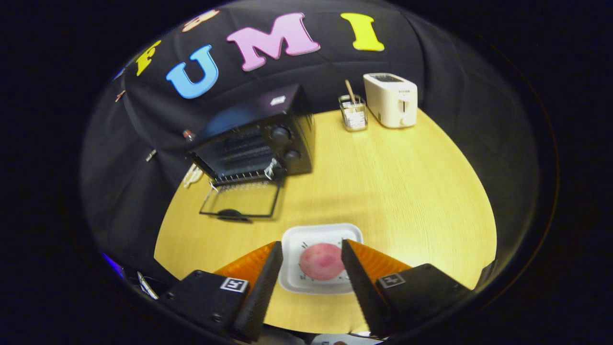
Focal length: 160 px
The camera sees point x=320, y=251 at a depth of 0.255 m.
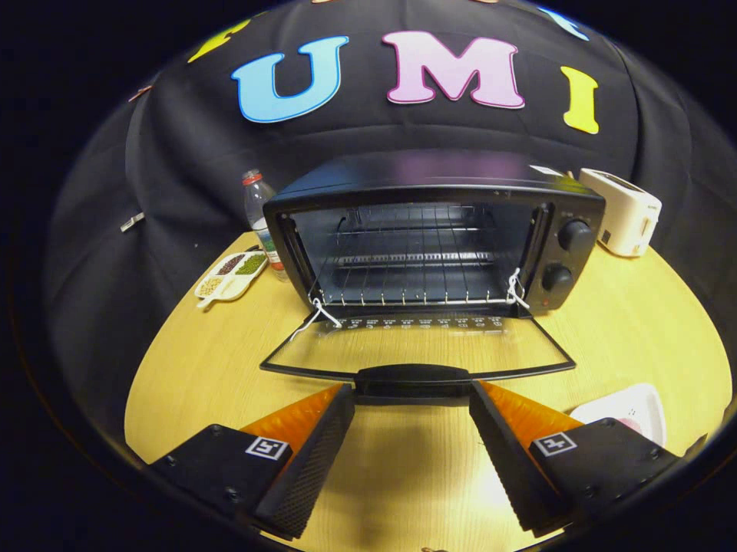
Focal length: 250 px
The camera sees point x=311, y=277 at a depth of 0.291 m.
